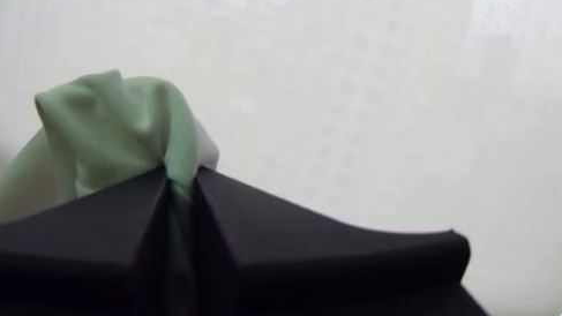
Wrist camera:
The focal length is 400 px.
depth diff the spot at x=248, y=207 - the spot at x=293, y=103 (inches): -18.5
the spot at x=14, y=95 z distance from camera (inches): 22.5
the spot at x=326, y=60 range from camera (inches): 20.4
